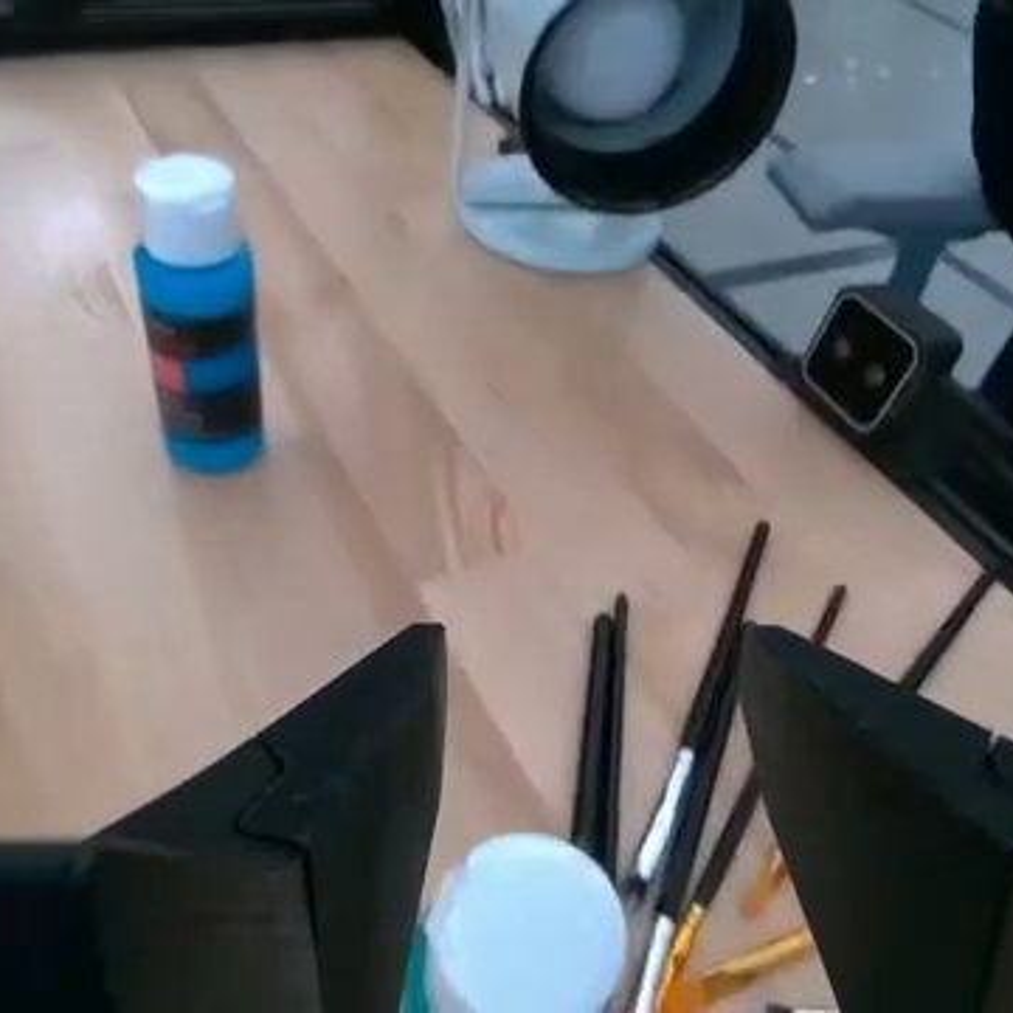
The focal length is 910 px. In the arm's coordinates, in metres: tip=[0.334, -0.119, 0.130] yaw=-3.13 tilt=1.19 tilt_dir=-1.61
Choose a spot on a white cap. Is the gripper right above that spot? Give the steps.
White cap: pixel (524, 929)
Going straight down, the gripper lands at: (560, 818)
Gap right in the picture ≈ -0.005 m
Gap up in the picture ≈ -0.016 m
Picture right, in the arm's axes = (cos(yaw), sin(yaw)) = (cos(-3.13), sin(-3.13)) = (-1.000, -0.012)
Picture up, in the arm's axes = (-sin(yaw), cos(yaw)) = (0.012, -1.000)
Move = gap right × picture right + gap up × picture up = -0.005 × (-1.000, -0.012) + (-0.016) × (0.012, -1.000) = (0.005, 0.016) m
Target = tip + move = (0.334, -0.119) + (0.005, 0.016) = (0.339, -0.103) m
Length of the move = √(0.005² + 0.016²) = 0.017 m
Lined up (within 0.02 m)? 0.017 < 0.02, so yes
